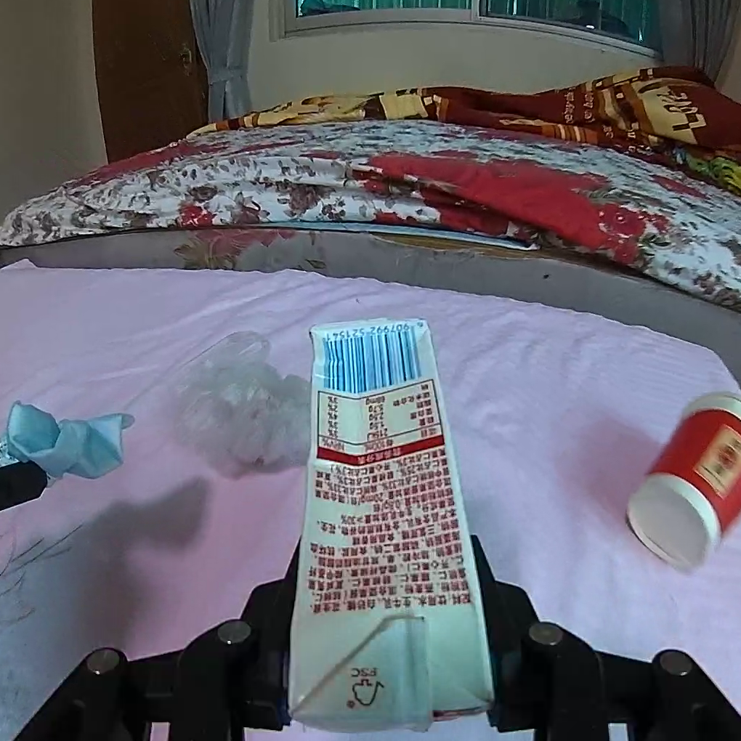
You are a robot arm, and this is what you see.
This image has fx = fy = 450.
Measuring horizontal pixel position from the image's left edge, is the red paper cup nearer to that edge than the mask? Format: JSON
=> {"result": "no"}
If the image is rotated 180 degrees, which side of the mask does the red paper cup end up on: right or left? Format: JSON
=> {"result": "left"}
